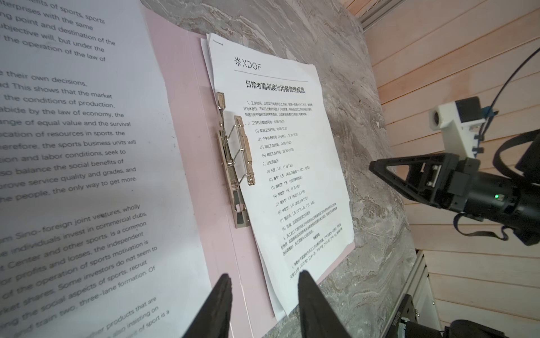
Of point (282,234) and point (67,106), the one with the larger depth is point (282,234).
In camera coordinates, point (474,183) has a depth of 24cm.
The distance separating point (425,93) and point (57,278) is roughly 80cm.
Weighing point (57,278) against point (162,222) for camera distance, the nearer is point (57,278).
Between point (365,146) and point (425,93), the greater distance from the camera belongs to point (425,93).
